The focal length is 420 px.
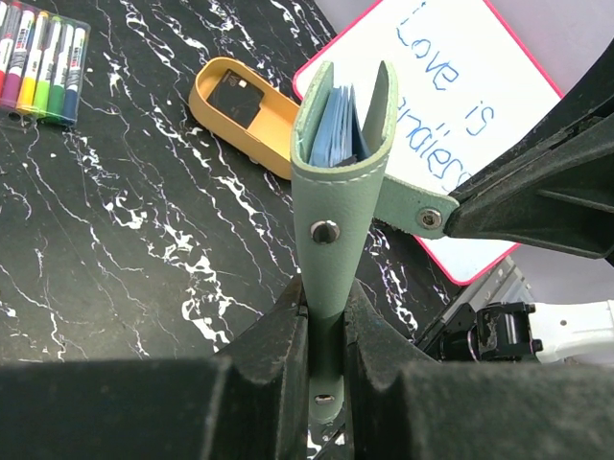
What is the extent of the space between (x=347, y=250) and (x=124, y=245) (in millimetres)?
388

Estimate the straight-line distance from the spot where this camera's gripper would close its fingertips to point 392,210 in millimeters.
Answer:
38

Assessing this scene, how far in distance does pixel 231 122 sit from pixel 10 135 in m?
0.224

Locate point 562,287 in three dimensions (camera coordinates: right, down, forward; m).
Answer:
(0.480, 0.107, 0.743)

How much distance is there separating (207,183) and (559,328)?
1.490ft

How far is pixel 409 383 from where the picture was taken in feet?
0.124

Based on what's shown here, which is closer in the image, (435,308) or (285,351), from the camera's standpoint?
(285,351)

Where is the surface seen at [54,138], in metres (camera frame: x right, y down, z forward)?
(-0.260, -0.094, 0.442)

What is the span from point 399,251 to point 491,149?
20.6cm

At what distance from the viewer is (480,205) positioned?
0.149 meters

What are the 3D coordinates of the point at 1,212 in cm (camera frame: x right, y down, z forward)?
(-27.6, -1.6, 39.0)

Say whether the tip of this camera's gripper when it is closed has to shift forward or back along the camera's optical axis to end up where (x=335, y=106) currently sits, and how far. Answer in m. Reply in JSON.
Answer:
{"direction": "back", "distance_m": 0.042}

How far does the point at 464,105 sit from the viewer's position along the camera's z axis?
60.3cm

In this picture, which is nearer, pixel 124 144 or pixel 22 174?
pixel 22 174

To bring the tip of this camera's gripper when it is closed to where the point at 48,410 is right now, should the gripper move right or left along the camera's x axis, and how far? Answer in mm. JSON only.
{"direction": "left", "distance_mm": 27}

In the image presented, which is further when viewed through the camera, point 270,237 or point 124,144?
point 270,237

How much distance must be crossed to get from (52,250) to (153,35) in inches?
12.86

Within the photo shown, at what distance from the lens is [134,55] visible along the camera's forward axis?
537 millimetres

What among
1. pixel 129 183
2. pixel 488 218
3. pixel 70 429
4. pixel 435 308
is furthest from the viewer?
pixel 435 308

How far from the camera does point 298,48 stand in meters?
0.719

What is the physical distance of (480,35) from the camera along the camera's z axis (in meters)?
0.589

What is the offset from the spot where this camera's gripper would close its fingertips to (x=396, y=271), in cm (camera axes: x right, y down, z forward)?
(12.9, 4.4, 47.2)

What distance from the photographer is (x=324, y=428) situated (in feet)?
1.520

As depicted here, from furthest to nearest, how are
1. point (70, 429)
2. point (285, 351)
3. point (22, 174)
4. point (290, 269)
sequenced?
1. point (290, 269)
2. point (22, 174)
3. point (285, 351)
4. point (70, 429)

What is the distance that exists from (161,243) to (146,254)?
2.0 cm

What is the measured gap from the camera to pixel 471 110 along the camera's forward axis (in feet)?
1.977

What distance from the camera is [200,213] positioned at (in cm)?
49.3
